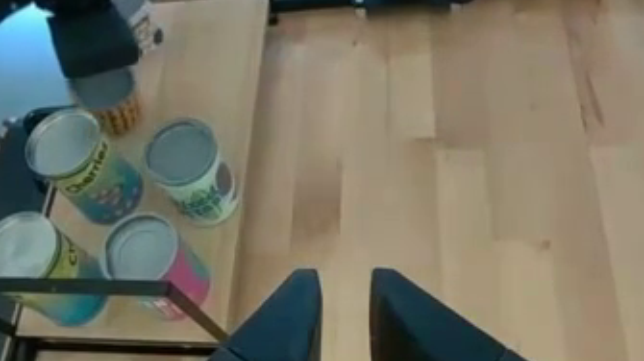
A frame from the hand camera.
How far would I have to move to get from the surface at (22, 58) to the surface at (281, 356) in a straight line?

Looks like 2202 millimetres.

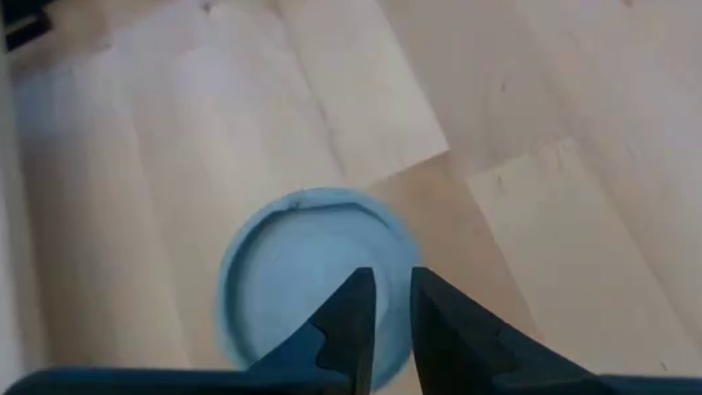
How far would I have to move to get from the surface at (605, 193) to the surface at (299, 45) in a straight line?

Looks like 154 millimetres.

